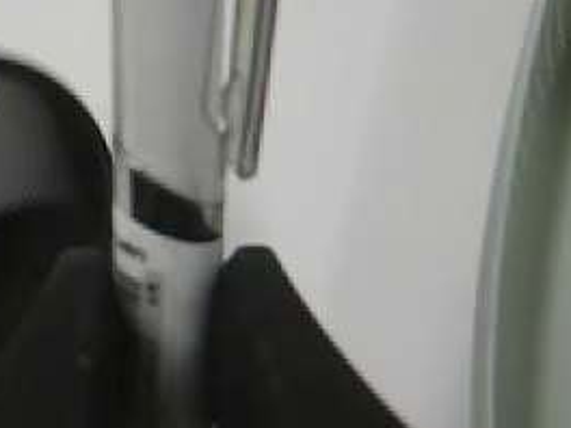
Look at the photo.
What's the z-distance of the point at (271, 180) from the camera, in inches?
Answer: 13.4 in
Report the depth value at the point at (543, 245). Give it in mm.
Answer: 327 mm
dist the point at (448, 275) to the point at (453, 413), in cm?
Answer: 4.1 cm
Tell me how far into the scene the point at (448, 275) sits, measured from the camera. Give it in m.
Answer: 0.330 m
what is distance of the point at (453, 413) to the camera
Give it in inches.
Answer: 12.4 in
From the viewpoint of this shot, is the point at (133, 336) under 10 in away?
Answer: yes
